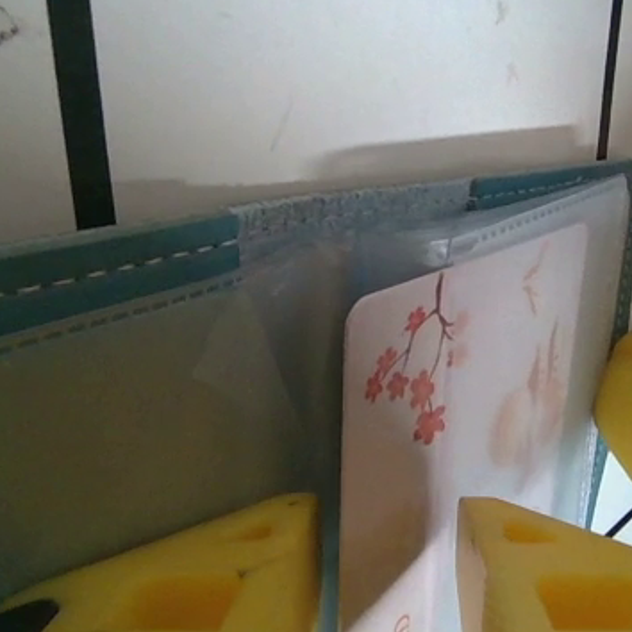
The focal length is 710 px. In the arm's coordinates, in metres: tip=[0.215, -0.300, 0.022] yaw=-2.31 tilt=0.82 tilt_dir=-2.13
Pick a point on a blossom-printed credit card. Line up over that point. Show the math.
Blossom-printed credit card: at (463, 374)
Spot straight below the gripper: (389, 529)
Error right in the picture ~ 0.012 m
Error up in the picture ~ 0.019 m
Picture right, in the arm's axes = (cos(yaw), sin(yaw)) = (cos(-2.31), sin(-2.31)) = (-0.674, -0.739)
Picture up, in the arm's axes = (-sin(yaw), cos(yaw)) = (0.739, -0.674)
Move = error right * picture right + error up * picture up = 0.012 * (-0.674, -0.739) + 0.019 * (0.739, -0.674) = (0.006, -0.022) m
Goal = tip + move = (0.215, -0.300) + (0.006, -0.022) = (0.221, -0.322) m
Distance to move = sqrt(0.006**2 + (-0.022)**2) = 0.023 m
Lined up already (within 0.02 m)? 0.023 >= 0.02, so no
